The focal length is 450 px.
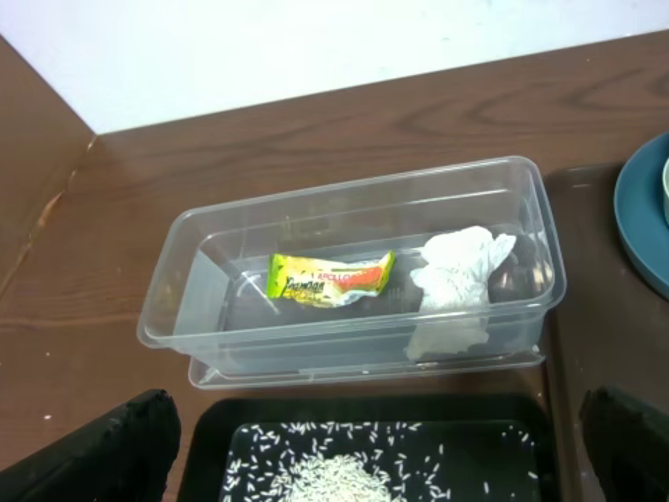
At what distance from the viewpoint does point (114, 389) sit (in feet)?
1.53

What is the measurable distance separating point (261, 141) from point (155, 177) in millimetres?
160

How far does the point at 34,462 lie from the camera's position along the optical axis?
0.223 feet

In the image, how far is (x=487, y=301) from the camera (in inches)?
14.39

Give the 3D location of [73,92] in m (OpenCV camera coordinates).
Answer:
(-0.390, -0.237, 0.714)

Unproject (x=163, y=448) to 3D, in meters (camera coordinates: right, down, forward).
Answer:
(-0.034, 0.040, 0.094)

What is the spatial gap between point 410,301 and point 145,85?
1.742ft

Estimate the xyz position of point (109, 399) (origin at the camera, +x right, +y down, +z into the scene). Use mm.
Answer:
(-218, 145, 461)

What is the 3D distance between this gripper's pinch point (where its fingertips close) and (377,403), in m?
0.28

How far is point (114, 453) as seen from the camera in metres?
0.08

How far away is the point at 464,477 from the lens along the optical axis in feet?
1.04

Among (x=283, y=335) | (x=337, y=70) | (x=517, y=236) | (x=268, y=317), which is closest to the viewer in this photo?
(x=283, y=335)

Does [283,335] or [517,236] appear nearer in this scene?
[283,335]

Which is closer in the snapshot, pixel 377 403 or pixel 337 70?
pixel 377 403

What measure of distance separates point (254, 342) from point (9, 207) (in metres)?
0.48

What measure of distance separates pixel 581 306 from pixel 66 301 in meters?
0.56

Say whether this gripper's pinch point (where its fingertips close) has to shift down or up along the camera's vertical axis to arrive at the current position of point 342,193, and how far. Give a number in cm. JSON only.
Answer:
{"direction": "up", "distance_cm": 8.3}

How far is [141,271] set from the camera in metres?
0.55

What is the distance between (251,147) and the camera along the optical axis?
2.060 ft

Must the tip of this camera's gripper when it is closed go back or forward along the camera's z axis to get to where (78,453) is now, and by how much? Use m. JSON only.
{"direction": "back", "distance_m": 0.024}

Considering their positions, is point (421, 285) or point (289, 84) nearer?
point (421, 285)

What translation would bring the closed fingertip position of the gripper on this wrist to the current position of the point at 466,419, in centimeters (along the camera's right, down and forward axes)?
(9.3, 9.5, 24.2)

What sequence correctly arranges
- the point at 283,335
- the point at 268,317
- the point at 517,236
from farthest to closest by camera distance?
the point at 268,317 > the point at 517,236 > the point at 283,335

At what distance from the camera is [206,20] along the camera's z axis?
0.59m

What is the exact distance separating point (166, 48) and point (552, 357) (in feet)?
1.99

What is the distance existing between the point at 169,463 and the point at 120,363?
433mm

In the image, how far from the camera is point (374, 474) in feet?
1.11
